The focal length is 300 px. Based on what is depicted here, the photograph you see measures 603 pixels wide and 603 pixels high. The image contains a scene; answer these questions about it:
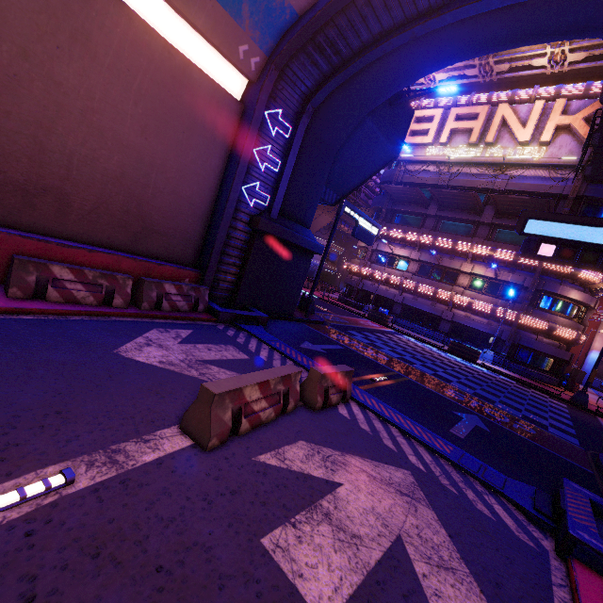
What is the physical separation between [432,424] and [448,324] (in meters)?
23.1

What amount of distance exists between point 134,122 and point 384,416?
10676 millimetres

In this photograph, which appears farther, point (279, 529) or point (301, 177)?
point (301, 177)

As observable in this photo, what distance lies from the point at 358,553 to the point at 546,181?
104 ft

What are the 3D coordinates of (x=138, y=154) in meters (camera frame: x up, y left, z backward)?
(4.45, 4.96, -9.15)

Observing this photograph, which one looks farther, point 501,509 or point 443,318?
point 443,318

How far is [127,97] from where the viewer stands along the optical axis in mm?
8453

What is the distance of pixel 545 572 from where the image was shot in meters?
4.13

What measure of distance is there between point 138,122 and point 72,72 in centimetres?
176

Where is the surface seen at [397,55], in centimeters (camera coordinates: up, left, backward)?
(923, -358, -1130)

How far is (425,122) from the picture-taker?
3091cm

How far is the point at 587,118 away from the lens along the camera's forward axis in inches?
891

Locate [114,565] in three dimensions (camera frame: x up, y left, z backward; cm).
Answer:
(-223, 158, -254)

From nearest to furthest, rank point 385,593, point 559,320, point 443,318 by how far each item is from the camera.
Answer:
point 385,593 → point 559,320 → point 443,318

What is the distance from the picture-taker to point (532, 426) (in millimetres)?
11227

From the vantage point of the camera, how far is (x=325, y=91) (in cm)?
1182

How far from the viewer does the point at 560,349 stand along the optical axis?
80.0 ft

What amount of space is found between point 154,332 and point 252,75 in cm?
941

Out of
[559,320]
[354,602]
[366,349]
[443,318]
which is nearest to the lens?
[354,602]

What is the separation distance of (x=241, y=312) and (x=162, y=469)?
26.4ft

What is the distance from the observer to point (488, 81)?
98.5 feet

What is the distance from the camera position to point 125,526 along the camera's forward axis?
2883 millimetres

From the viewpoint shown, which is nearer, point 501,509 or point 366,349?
point 501,509
